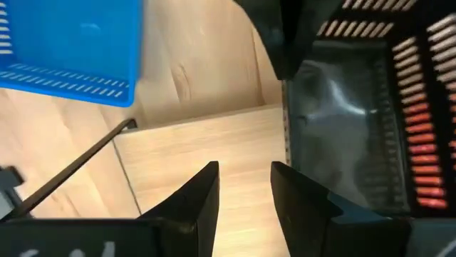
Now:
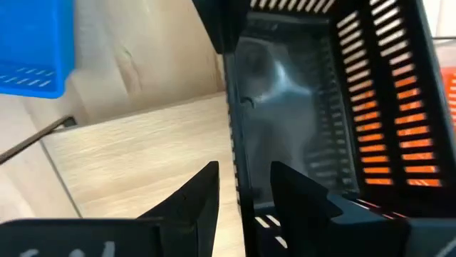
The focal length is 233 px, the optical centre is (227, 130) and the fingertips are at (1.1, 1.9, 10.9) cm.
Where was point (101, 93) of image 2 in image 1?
[158, 99]
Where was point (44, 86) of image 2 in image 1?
[118, 96]
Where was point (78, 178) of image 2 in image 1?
[139, 172]
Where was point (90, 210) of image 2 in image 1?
[147, 200]
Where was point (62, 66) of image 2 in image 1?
[133, 78]
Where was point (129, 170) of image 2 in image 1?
[182, 169]
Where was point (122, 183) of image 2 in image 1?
[174, 180]
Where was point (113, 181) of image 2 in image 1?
[167, 177]
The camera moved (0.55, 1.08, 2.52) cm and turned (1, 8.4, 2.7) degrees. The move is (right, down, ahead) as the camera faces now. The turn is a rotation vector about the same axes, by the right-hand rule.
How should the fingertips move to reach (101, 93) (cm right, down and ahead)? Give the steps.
Same point in image 1: (158, 99)
Lens distortion: small, but the point shifts too little to triangulate reliably
Depth ~ 21.9 cm
Right of the camera = (x - centre x) * depth / focal length = (101 - 227) * 21.9 / 233 = -11.8 cm
Down from the camera = (y - centre y) * depth / focal length = (93 - 130) * 21.9 / 233 = -3.5 cm
From the fingertips = (right, down, depth) - fingertips = (-11.8, -3.5, 21.9) - (1.1, 1.9, 10.9) = (-12.9, -5.4, 11.0) cm
Would closing now pinch that exact spot? no
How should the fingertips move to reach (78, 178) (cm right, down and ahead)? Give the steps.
Same point in image 1: (139, 172)
Lens distortion: small, but the point shifts too little to triangulate reliably
Depth ~ 19.3 cm
Right of the camera ~ -12.5 cm
Down from the camera ~ 4.0 cm
From the fingertips = (right, down, depth) - fingertips = (-12.5, 4.0, 19.3) - (1.1, 1.9, 10.9) = (-13.6, 2.1, 8.4) cm
Would closing now pinch that exact spot? no
